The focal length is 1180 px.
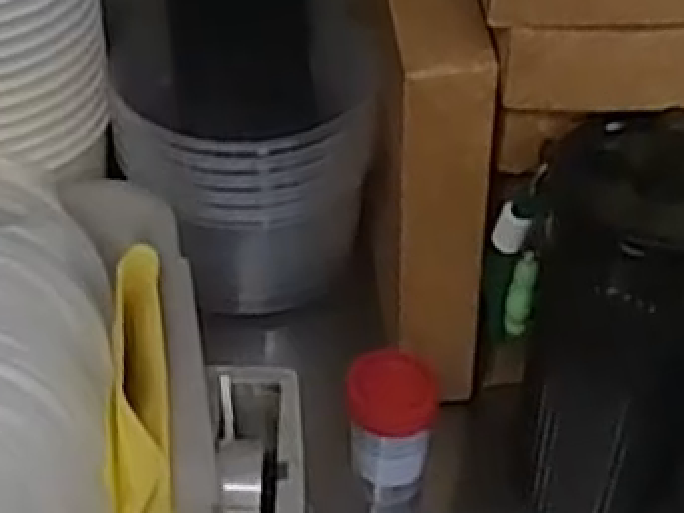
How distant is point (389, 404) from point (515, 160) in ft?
0.41

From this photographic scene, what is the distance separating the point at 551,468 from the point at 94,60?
1.008 ft

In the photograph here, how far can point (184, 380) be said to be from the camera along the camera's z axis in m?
0.50

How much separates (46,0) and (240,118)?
0.469ft

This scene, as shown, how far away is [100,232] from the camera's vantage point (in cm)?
56.1

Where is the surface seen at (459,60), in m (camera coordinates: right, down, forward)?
(0.049, -0.082, 0.490)

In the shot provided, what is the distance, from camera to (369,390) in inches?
21.10

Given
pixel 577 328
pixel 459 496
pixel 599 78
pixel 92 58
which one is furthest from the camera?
pixel 459 496

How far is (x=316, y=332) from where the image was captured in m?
0.71

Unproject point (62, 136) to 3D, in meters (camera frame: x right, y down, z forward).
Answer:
(-0.138, -0.059, 0.582)

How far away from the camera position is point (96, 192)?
0.56m

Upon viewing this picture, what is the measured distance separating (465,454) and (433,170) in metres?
0.20

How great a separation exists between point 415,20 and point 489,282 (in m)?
0.13

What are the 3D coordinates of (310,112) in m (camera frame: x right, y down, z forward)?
(-0.018, -0.082, 0.670)

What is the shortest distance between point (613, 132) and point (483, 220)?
0.283 ft

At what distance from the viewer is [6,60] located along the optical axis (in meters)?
0.56

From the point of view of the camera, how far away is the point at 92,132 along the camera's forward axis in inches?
23.65

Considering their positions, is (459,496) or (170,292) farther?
(459,496)

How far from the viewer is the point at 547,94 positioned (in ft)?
1.58

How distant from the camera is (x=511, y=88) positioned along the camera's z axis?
483 millimetres

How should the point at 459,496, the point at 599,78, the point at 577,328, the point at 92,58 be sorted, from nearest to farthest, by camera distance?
the point at 599,78, the point at 577,328, the point at 92,58, the point at 459,496

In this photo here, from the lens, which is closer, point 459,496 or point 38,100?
point 38,100

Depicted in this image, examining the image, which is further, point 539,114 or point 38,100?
point 38,100
